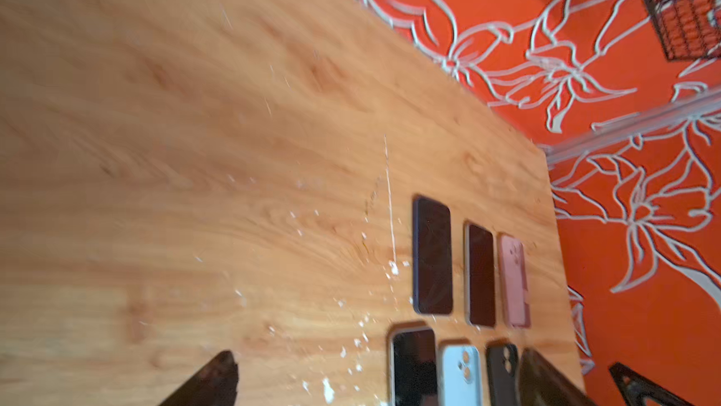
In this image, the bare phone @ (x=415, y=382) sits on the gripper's right.
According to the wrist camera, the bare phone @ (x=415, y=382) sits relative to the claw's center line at 22.9 cm down.
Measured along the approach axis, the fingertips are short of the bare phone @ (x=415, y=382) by 14.2 cm.
